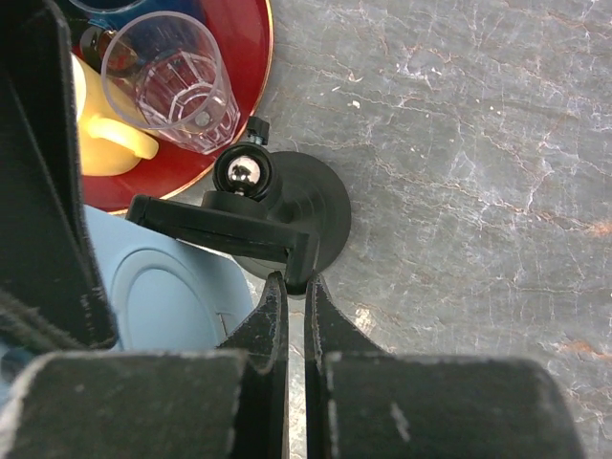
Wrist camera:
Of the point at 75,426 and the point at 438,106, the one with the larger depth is the point at 438,106.
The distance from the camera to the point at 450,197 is 31.9 cm.
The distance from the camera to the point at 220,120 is 29.3 cm.
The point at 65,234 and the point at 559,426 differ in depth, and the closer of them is the point at 559,426.
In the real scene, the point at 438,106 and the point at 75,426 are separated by 34.9 cm, point to point.
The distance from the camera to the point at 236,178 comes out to 15.9 cm.
